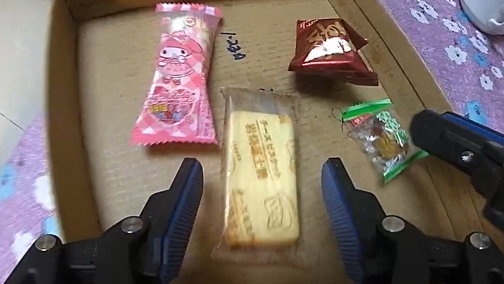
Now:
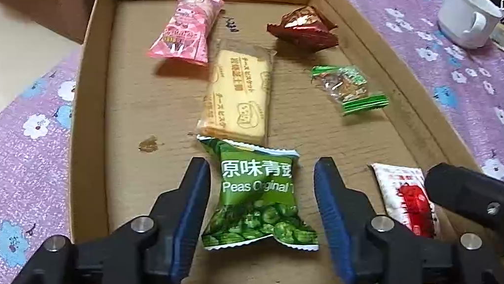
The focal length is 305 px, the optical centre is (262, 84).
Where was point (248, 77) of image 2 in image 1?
[272, 153]
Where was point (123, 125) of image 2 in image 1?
hidden
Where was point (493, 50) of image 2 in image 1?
out of view
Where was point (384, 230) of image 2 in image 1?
on the gripper
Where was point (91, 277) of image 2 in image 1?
on the gripper
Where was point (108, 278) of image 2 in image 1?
on the gripper
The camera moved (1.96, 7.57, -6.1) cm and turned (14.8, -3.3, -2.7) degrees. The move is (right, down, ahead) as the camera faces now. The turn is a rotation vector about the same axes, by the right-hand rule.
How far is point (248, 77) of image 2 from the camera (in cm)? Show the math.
Same point in image 1: (272, 153)
Lens distortion: small
Without the rotation = (272, 153) rotated by (-14.8, 3.3, 2.7) degrees = (286, 244)
Parallax in y = 244 - 77 = 167 px
Pixels from centre = 244 - 84 = 160 px
Depth = (focal length * move down - pixels from centre * move ahead) / parallax = (305 * 7.57 - 160 * (-6.1)) / 167 = (2308.85 - (-976)) / 167 = 3284.85 / 167 = 19.7 cm
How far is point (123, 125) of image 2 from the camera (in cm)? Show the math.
Same point in image 1: hidden, so can't triangulate
Depth by eye: about 16.2 cm
